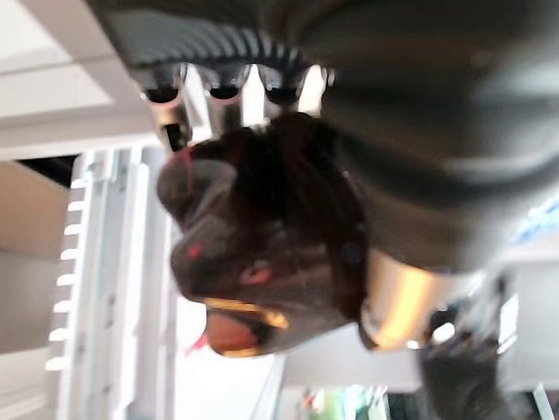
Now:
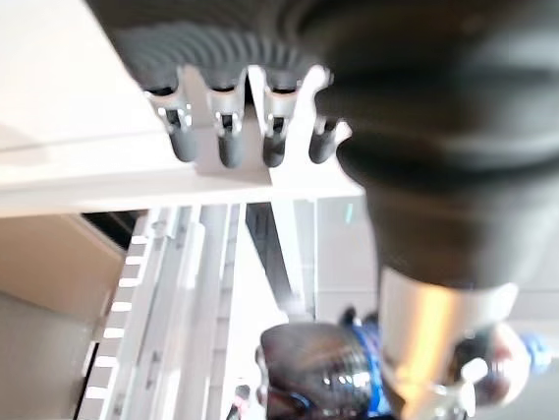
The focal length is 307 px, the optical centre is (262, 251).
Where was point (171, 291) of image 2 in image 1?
[119, 235]
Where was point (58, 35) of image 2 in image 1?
out of view
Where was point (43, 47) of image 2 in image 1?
out of view
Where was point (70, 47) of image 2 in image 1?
out of view
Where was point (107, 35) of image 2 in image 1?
on the gripper
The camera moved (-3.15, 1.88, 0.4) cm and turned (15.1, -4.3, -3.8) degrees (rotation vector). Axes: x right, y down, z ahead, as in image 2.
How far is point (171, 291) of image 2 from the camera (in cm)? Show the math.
In image 1: (119, 235)
Lens distortion: small
Corrected for the turn = (119, 235) rotated by (-15.1, 4.3, 3.8) degrees = (143, 307)
Disparity in x = 143 − 171 = -28 px
Pixels from centre = 143 − 262 = -119 px
Depth = (focal length × move right − pixels from centre × move ahead) ÷ disparity = (307 × (-3.15) − (-119) × 0.4) ÷ (-28) = (-967.05 − (-47.6)) ÷ (-28) = -919.45 ÷ (-28) = 32.8 cm
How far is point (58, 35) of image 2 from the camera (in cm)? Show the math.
In image 1: out of view, so can't triangulate
Estimated depth ≈ 18.0 cm
